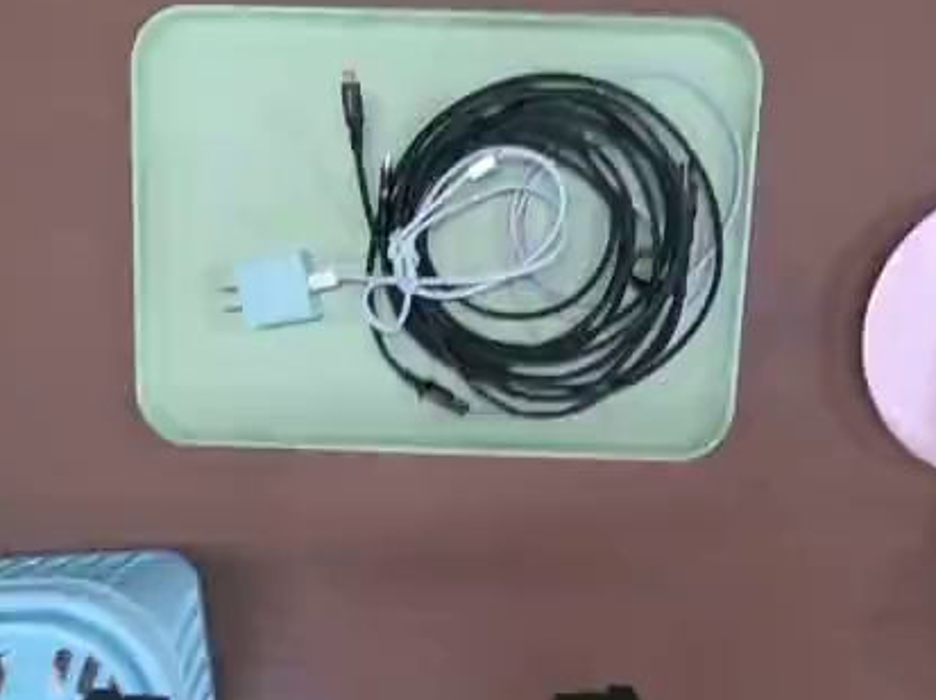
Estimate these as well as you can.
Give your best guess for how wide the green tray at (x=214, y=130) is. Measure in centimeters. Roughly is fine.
about 27 cm
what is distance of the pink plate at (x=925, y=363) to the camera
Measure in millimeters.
about 550 mm
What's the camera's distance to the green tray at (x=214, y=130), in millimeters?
about 538 mm
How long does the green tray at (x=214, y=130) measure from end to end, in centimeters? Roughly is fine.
about 38 cm
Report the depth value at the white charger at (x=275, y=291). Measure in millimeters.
about 550 mm
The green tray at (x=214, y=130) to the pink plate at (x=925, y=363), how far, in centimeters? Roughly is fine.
about 47 cm
